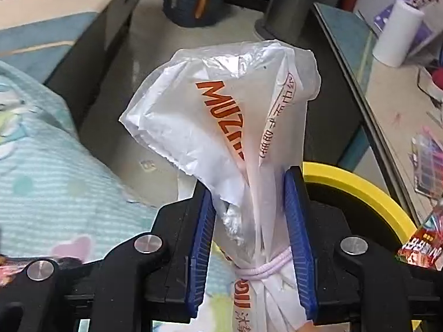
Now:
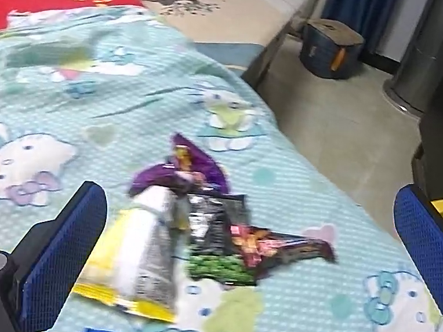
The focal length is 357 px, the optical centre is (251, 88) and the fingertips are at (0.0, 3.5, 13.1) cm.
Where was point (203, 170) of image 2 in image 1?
out of view
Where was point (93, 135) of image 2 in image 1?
out of view
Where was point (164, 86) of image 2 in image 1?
out of view
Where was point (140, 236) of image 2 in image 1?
out of view
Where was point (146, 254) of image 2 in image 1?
out of view
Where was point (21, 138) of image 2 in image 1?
out of view
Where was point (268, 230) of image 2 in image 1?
[5, 256]
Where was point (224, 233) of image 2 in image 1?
out of view
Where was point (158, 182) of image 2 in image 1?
out of view
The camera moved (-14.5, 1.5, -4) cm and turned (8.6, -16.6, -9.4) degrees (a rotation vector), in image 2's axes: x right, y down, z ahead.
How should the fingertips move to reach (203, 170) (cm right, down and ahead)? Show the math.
In image 1: out of view, so can't triangulate
Depth ≈ 29.2 cm
Right of the camera = (x - centre x) · depth / focal length = (203 - 251) · 29.2 / 357 = -3.9 cm
Down from the camera = (y - centre y) · depth / focal length = (170 - 88) · 29.2 / 357 = 6.7 cm
From the fingertips = (right, down, depth) - fingertips = (-3.9, 6.7, 29.2) - (0.0, 3.5, 13.1) = (-3.9, 3.2, 16.1) cm
Between the fingers? no
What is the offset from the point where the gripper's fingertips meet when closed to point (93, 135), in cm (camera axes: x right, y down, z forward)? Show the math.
In image 1: out of view, so can't triangulate
Depth ≈ 30.1 cm
Right of the camera ≈ -14.4 cm
Down from the camera ≈ 4.2 cm
From the fingertips = (right, down, depth) - fingertips = (-14.4, 4.2, 30.1) - (0.0, 3.5, 13.1) = (-14.4, 0.7, 17.0) cm
Between the fingers? no
